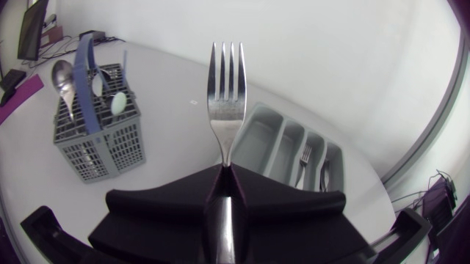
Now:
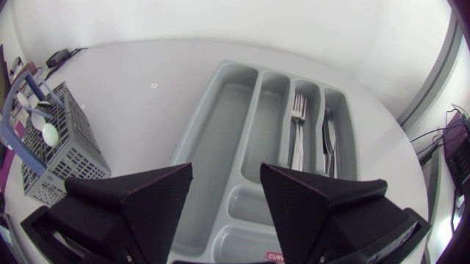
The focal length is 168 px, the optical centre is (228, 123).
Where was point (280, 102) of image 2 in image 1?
[293, 146]
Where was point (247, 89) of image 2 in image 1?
[270, 129]
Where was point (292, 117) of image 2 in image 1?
[300, 159]
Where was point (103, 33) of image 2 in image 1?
[147, 34]
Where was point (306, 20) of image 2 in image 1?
[325, 84]
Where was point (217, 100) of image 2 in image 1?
[246, 131]
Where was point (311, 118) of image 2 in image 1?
[313, 162]
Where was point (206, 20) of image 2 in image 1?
[245, 61]
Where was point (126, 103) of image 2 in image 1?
[166, 108]
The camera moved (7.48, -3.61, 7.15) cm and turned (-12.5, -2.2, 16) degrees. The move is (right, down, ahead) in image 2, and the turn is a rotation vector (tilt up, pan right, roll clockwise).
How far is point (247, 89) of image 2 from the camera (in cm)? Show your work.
In image 1: (270, 129)
Lens distortion: small
Without the rotation = (270, 129) rotated by (12.5, 2.2, -16) degrees = (273, 79)
Disparity in x = 273 - 247 = 26 px
Pixels from centre = 273 - 228 = 45 px
Depth = (focal length * move right - pixels from centre * move ahead) / disparity = (168 * 7.48 - 45 * 7.15) / 26 = (1256.64 - 321.75) / 26 = 934.89 / 26 = 36.0 cm
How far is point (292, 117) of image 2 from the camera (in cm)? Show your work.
In image 1: (300, 159)
Lens distortion: too large to triangulate
Estimated depth ~ 30.7 cm
